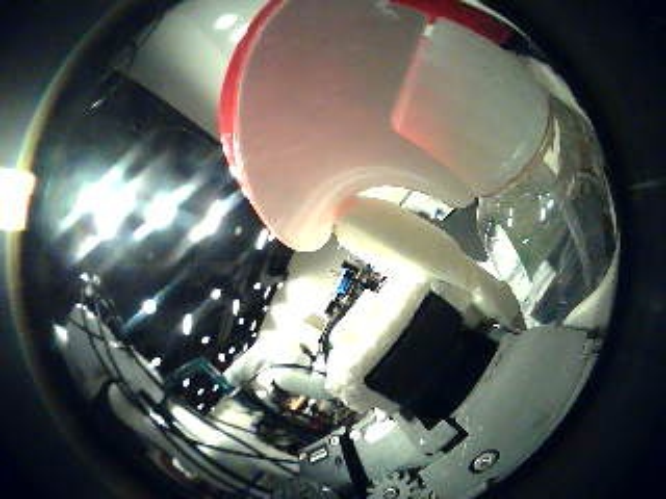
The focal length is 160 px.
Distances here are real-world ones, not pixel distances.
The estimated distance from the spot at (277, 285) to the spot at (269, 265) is 137.3 cm.
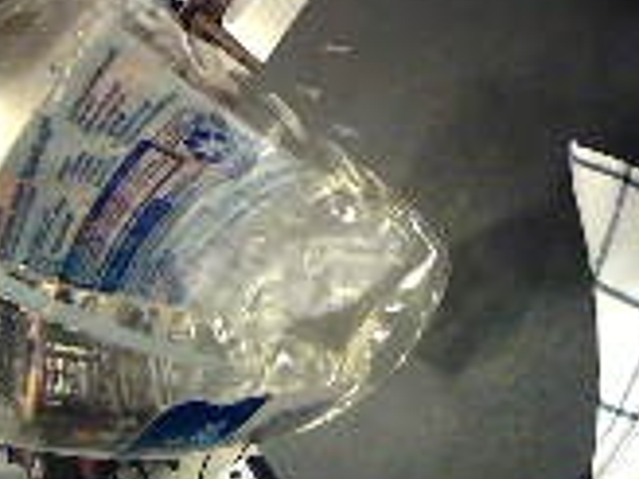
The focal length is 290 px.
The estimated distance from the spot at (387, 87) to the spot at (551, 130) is 14.9 cm.
